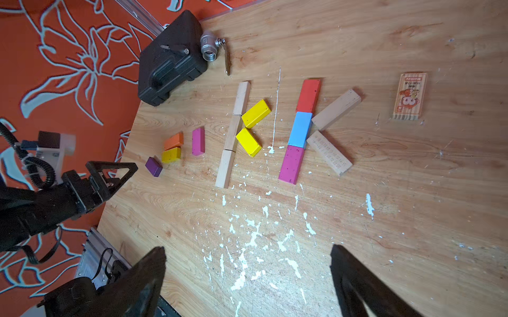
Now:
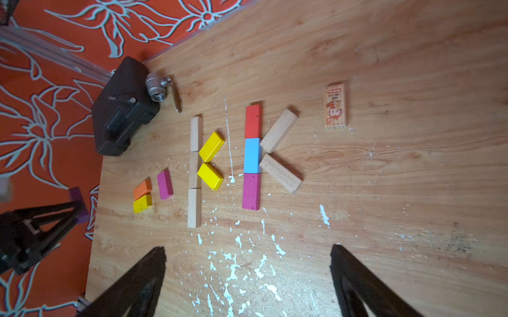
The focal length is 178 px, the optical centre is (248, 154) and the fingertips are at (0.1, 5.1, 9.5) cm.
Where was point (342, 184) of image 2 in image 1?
[398, 178]
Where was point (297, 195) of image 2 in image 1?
[342, 179]
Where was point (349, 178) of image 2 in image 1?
[408, 173]
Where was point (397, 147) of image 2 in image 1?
[475, 151]
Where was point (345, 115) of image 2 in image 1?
[420, 106]
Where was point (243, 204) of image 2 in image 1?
[280, 175]
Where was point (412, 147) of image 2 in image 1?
[496, 155]
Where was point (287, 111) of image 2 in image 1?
[352, 91]
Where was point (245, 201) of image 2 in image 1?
[282, 173]
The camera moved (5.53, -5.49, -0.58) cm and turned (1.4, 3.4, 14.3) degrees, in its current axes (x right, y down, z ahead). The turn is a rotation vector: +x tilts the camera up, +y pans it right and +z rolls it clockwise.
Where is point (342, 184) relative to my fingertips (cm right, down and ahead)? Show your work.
Same point in image 1: (398, 178)
Lens distortion: small
Without the rotation = (398, 178) rotated by (-1.4, -3.4, -14.3) degrees = (383, 146)
Disparity in x = 383 - 342 = 41 px
Pixels from centre = 383 - 248 = 135 px
Depth = (focal length * move right - pixels from centre * move ahead) / disparity = (178 * 5.53 - 135 * (-0.58)) / 41 = (984.34 - (-78.3)) / 41 = 1062.64 / 41 = 25.9 cm
Right of the camera ≈ 13.7 cm
Down from the camera ≈ 4.1 cm
Offset = (right, down, depth) - fingertips = (13.7, 4.1, 25.9) - (0.1, 5.1, 9.5) = (13.6, -1.0, 16.4) cm
If I closed now, would that point be between the fingertips? no
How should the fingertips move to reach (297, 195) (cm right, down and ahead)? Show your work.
Same point in image 1: (342, 179)
Lens distortion: small
Without the rotation = (342, 179) rotated by (-1.4, -3.4, -14.3) degrees = (333, 161)
Disparity in x = 333 - 297 = 36 px
Pixels from centre = 333 - 248 = 85 px
Depth = (focal length * move right - pixels from centre * move ahead) / disparity = (178 * 5.53 - 85 * (-0.58)) / 36 = (984.34 - (-49.3)) / 36 = 1033.64 / 36 = 28.7 cm
Right of the camera ≈ 7.9 cm
Down from the camera ≈ 6.1 cm
Offset = (right, down, depth) - fingertips = (7.9, 6.1, 28.7) - (0.1, 5.1, 9.5) = (7.8, 1.0, 19.2) cm
If I closed now, would that point be between the fingertips? no
